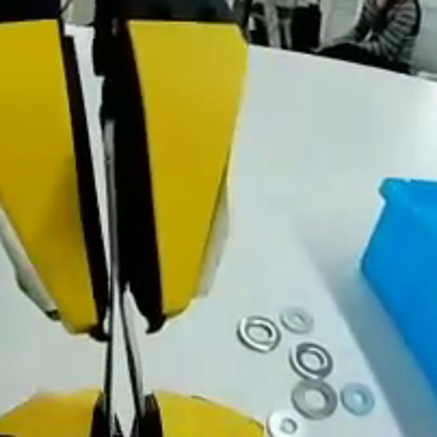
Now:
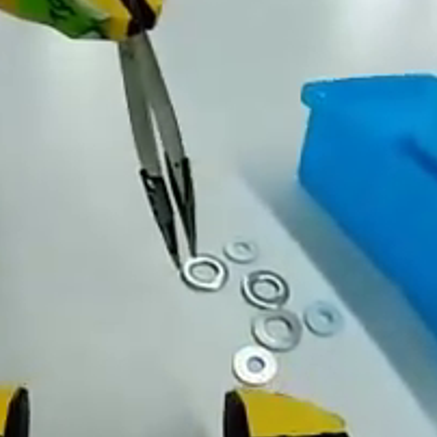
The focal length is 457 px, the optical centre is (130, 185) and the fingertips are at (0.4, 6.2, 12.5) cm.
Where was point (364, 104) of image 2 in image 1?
[433, 207]
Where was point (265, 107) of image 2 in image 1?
[341, 191]
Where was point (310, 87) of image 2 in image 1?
[388, 182]
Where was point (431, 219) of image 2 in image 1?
out of view
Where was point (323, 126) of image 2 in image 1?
[392, 220]
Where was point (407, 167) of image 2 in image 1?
out of view
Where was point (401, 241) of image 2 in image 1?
out of view
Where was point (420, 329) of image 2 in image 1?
out of view
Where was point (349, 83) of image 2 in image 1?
[423, 185]
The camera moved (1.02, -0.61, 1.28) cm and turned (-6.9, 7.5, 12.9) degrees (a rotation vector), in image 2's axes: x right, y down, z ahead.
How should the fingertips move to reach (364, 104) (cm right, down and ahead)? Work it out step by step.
In image 1: (433, 207)
Lens distortion: too large to triangulate
Depth ≈ 22.6 cm
Right of the camera ≈ 12.9 cm
Down from the camera ≈ -4.5 cm
From the fingertips = (right, down, depth) - fingertips = (12.9, -4.5, 22.6) - (0.4, 6.2, 12.5) = (12.5, -10.7, 10.1) cm
Would the fingertips close on that exact spot? no
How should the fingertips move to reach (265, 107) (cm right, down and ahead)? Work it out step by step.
In image 1: (341, 191)
Lens distortion: too large to triangulate
Depth ≈ 30.2 cm
Right of the camera ≈ 9.3 cm
Down from the camera ≈ -5.4 cm
From the fingertips = (right, down, depth) - fingertips = (9.3, -5.4, 30.2) - (0.4, 6.2, 12.5) = (8.9, -11.6, 17.7) cm
Would the fingertips close on that exact spot? no
